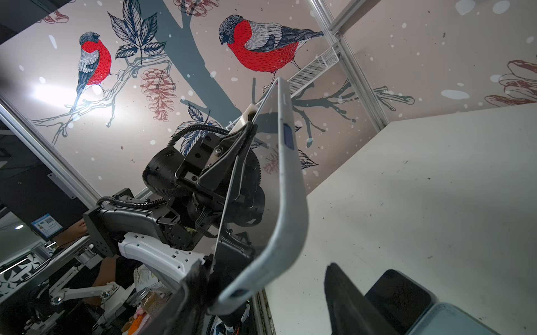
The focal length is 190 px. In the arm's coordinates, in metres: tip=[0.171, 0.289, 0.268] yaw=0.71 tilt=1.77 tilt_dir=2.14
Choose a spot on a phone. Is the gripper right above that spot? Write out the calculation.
Phone: at (400, 299)
Going straight down, the gripper lands: below the picture
Offset right in the picture ≈ 0.069 m
Offset up in the picture ≈ 0.142 m
Picture right, in the arm's axes = (cos(yaw), sin(yaw)) = (cos(0.71), sin(0.71)) = (0.758, 0.652)
Picture up, in the arm's axes = (-sin(yaw), cos(yaw)) = (-0.652, 0.758)
Move = offset right · picture right + offset up · picture up = 0.069 · (0.758, 0.652) + 0.142 · (-0.652, 0.758) = (-0.040, 0.153) m
New position = tip + move = (0.171, 0.289) + (-0.040, 0.153) = (0.131, 0.442) m
Length of the move = √((-0.040)² + 0.153²) = 0.158 m
Lined up (within 0.02 m)? 0.158 ≥ 0.02, so no
